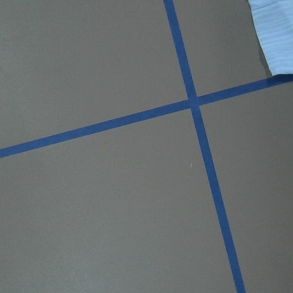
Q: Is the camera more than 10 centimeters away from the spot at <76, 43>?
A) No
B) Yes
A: B
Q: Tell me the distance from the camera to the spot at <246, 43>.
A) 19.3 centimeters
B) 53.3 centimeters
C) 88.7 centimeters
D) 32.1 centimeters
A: D
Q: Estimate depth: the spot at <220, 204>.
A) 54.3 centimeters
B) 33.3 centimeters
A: B
